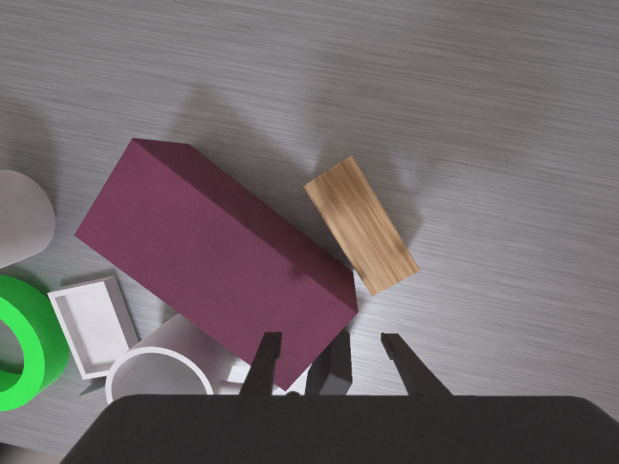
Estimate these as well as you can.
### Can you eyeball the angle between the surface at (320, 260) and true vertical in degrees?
0

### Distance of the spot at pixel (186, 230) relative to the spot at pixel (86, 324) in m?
0.165

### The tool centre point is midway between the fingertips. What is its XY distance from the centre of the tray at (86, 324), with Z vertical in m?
0.196

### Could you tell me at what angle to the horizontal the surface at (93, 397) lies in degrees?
0

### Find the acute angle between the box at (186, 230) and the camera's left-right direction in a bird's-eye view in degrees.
38

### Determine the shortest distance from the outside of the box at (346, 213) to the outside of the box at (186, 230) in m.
0.008

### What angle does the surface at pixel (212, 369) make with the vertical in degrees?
4

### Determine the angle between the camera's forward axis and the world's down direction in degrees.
13

